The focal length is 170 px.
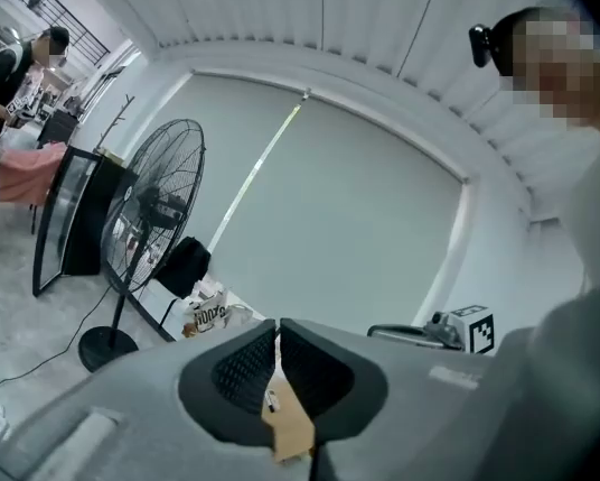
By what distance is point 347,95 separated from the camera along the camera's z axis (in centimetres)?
129.3

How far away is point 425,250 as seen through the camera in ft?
4.24

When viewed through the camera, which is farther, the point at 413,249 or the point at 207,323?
the point at 413,249

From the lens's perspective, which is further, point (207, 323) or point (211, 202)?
point (211, 202)

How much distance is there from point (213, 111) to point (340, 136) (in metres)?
1.45

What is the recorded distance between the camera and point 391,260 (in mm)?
1300

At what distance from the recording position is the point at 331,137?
4.583 feet

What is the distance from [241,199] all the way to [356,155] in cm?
109.2

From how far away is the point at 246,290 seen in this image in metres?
1.32

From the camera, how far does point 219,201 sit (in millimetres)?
1394

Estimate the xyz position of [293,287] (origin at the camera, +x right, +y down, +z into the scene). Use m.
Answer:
(-0.046, 0.373, 1.313)

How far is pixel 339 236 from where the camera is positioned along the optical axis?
133.2 cm

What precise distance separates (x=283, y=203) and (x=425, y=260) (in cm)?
130.7

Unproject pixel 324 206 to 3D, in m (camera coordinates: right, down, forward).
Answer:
(0.198, -0.273, 1.355)

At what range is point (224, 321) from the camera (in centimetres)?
113.7

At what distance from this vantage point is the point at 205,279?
1317 millimetres

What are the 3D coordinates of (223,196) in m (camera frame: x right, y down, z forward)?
(-0.687, -0.395, 1.395)

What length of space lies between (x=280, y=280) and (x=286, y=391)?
2.542ft

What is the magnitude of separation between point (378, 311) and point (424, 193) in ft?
3.61

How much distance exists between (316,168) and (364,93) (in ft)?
2.91
